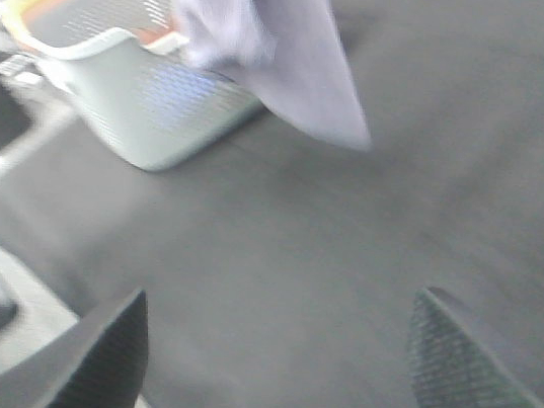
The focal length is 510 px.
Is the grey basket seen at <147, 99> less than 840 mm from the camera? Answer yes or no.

Yes

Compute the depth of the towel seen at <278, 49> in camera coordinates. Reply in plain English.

The camera is 395 mm from the towel seen at <278, 49>.

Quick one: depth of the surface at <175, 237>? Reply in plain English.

Around 588 mm.

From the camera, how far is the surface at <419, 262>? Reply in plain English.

The surface at <419, 262> sits about 480 mm away.

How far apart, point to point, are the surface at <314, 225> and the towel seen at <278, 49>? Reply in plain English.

It comes to 211 mm.

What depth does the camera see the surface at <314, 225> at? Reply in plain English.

The depth is 544 mm.

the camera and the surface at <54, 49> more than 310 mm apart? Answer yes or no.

Yes

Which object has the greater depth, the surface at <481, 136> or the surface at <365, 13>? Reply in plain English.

The surface at <365, 13> is more distant.

